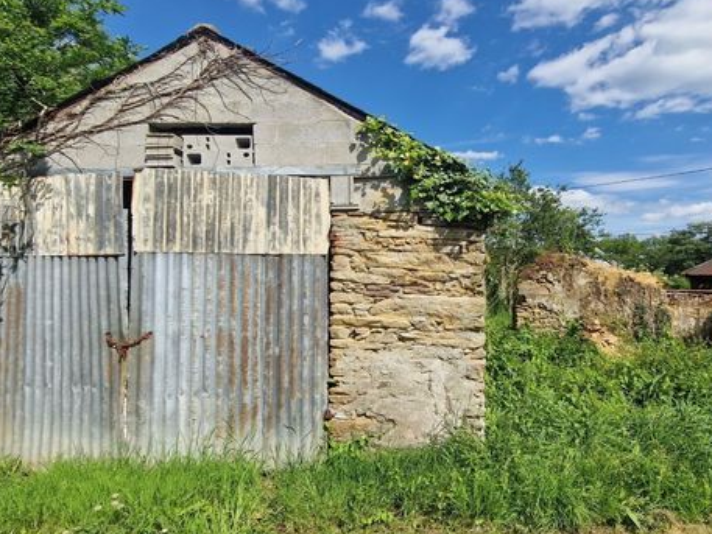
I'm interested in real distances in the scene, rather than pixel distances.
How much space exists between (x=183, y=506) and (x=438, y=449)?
2225 millimetres

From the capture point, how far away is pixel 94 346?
190 inches

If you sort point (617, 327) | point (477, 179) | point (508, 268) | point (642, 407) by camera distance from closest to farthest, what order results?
point (477, 179) < point (642, 407) < point (617, 327) < point (508, 268)

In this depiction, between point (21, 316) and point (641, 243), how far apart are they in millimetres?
47267

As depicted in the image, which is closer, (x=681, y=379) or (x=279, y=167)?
(x=279, y=167)

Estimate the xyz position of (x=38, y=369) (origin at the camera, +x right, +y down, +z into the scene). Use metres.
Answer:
(-3.10, 1.03, 4.94)

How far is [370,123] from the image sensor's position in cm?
460

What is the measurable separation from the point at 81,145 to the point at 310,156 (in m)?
2.49

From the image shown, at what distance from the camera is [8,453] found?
4982 millimetres

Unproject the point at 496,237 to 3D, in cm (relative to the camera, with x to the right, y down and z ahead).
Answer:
(557, -116, 1652)

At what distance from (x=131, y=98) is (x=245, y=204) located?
1.87 m

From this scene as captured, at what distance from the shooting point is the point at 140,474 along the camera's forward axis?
13.5ft

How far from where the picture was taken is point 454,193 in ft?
14.7

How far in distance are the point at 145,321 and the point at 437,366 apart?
2943mm

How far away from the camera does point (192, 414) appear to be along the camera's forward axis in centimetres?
464

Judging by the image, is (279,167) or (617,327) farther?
(617,327)

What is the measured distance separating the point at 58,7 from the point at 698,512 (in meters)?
11.8

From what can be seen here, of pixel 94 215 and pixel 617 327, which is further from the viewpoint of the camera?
pixel 617 327

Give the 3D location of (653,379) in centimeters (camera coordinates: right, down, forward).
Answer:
(437, 164, 585)

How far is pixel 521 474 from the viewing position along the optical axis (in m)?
3.61

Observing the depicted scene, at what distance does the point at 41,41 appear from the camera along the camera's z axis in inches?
238

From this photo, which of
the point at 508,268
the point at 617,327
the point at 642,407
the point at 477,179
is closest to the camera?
the point at 477,179

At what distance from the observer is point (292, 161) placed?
4885mm
